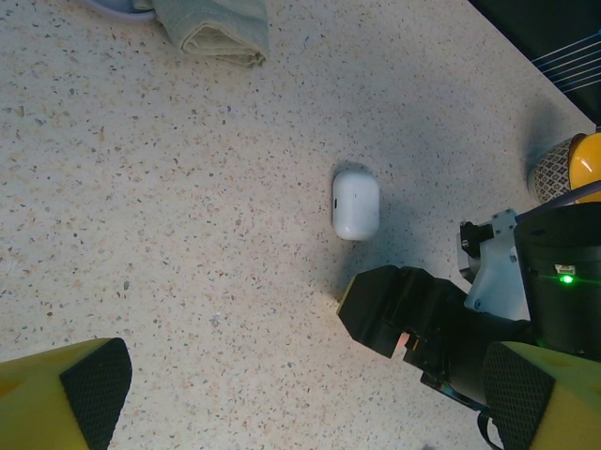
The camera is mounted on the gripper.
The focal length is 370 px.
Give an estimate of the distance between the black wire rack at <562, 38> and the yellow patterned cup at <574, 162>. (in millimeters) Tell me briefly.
Estimated: 172 millimeters.
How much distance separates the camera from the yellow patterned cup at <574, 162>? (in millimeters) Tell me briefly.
490 millimeters.
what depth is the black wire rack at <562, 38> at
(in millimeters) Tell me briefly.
498 millimeters or so.
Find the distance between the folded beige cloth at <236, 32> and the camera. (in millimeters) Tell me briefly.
Maybe 229 millimeters.
